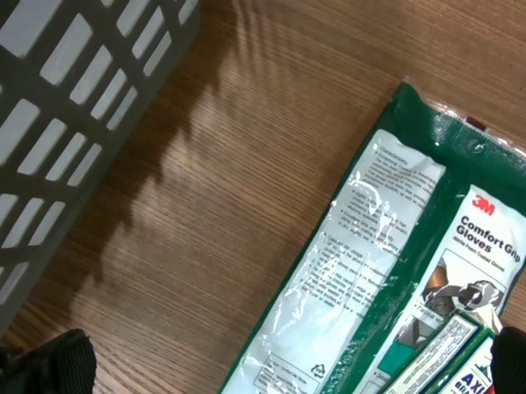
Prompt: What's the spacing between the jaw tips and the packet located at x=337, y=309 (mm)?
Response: 143

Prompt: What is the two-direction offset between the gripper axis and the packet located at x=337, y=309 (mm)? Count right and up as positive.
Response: (26, -82)

